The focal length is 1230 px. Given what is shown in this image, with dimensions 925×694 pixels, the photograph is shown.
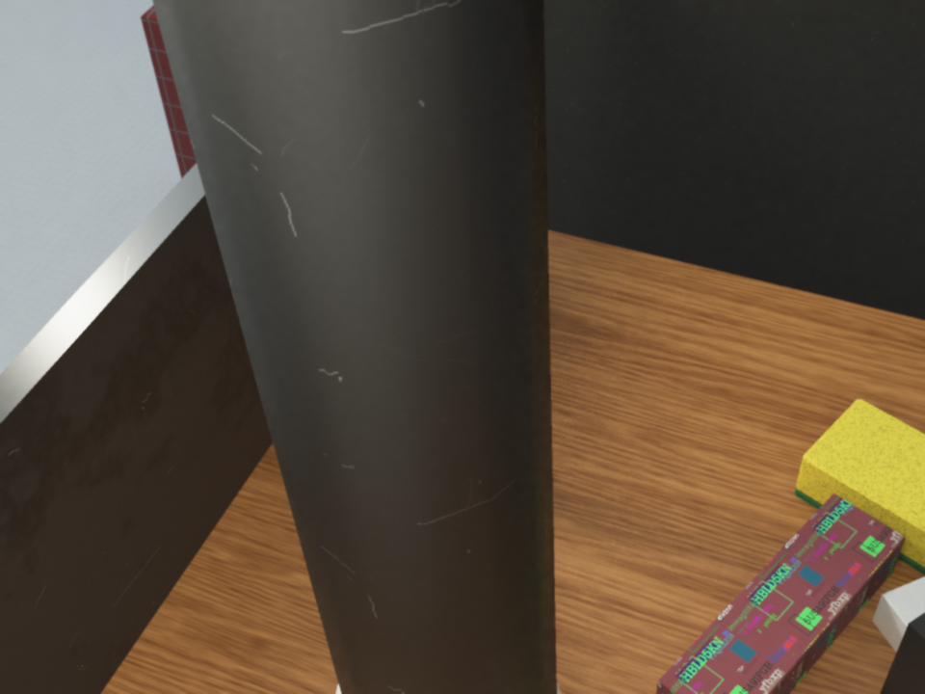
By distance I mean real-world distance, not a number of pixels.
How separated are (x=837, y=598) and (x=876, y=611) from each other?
40 millimetres

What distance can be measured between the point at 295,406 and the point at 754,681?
1.422 feet

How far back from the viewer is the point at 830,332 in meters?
0.901

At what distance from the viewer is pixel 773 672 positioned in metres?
0.668

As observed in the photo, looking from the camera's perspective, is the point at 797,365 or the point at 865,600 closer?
the point at 865,600

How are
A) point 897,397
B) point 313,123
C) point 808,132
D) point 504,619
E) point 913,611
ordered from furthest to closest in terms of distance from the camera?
point 808,132
point 897,397
point 913,611
point 504,619
point 313,123

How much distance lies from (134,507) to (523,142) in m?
0.490

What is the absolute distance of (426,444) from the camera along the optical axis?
31.7cm

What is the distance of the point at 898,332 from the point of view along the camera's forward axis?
0.898 meters

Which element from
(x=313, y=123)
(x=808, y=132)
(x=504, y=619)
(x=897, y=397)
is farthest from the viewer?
(x=808, y=132)

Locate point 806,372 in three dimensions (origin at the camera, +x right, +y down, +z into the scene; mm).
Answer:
(244, 18, 874)

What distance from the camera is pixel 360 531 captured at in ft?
1.133

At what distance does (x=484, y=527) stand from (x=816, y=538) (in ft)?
1.423

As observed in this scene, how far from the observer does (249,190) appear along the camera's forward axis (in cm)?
26.6

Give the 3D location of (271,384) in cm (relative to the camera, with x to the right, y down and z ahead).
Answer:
(-5.0, 1.0, 32.2)

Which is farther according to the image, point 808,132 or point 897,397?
point 808,132

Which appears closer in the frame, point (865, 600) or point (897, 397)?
point (865, 600)

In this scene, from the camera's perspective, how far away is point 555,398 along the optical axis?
2.840ft

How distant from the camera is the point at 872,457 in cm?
76.7

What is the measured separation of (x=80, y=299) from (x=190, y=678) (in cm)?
24.2

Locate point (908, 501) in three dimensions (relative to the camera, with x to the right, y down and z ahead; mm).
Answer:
(269, 94, 743)

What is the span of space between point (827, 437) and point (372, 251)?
576 millimetres

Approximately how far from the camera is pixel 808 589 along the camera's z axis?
704 mm
